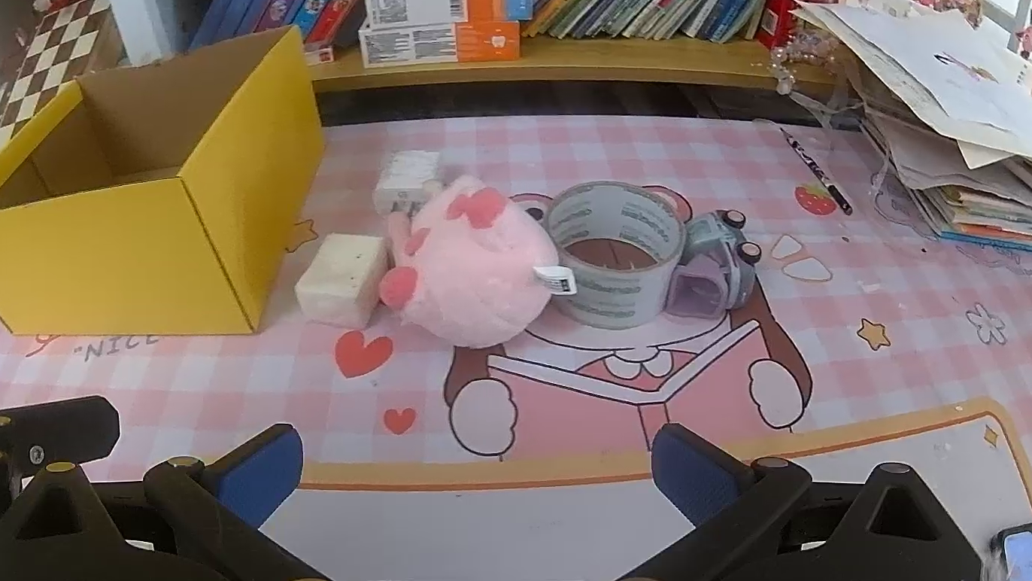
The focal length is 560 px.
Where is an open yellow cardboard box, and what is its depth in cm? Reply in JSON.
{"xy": [139, 239], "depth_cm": 27.0}
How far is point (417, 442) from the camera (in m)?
0.274
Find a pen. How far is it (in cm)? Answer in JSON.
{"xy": [816, 171], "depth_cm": 41.1}
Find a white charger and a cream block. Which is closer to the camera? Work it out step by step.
White charger: pixel (406, 180), depth ≈ 38.2 cm
Cream block: pixel (342, 281), depth ≈ 31.5 cm
Depths: 31.5 < 38.2
Closer: cream block
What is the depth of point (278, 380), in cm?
30.3
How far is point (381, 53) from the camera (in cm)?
47.9
